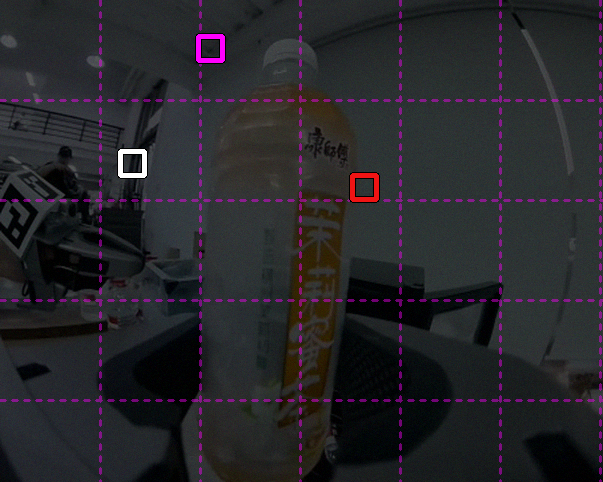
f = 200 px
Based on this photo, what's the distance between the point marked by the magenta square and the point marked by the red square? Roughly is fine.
around 207 centimeters

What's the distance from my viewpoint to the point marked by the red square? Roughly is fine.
around 107 centimeters

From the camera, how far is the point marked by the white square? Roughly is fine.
around 398 centimeters

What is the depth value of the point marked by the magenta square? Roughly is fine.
around 135 centimeters

